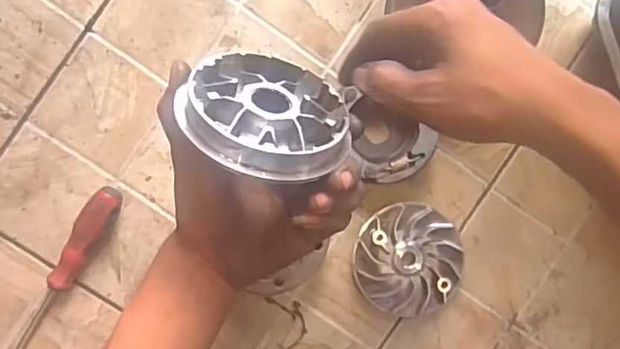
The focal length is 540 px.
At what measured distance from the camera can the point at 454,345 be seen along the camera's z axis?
0.538 meters

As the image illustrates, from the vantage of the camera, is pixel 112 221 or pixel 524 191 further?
pixel 524 191

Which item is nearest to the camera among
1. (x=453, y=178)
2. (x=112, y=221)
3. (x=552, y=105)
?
(x=552, y=105)

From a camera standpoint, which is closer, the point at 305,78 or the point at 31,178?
the point at 305,78

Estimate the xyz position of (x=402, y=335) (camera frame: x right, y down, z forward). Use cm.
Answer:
(9.3, 16.2, 53.9)

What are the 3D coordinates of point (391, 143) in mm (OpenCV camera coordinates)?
(79, -30, 533)

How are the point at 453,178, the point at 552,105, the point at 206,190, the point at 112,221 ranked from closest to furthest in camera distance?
the point at 552,105 < the point at 206,190 < the point at 112,221 < the point at 453,178

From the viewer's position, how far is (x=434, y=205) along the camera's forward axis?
54.2 cm

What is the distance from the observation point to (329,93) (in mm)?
342

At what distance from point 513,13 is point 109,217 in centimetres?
40.8

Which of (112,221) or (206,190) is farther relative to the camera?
(112,221)

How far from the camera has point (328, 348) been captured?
0.531 metres

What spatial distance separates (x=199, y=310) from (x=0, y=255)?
0.262m

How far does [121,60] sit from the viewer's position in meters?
0.510

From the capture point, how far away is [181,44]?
518 mm

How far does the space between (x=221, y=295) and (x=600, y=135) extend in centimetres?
23.8

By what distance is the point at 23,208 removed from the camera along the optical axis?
1.639 feet

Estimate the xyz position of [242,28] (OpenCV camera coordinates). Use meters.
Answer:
(-0.064, -0.139, 0.521)

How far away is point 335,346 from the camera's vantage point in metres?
0.531

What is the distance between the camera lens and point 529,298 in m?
0.552

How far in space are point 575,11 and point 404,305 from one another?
1.116ft

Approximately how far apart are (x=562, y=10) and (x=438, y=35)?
0.326 m

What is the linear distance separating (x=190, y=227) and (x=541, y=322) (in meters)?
0.399
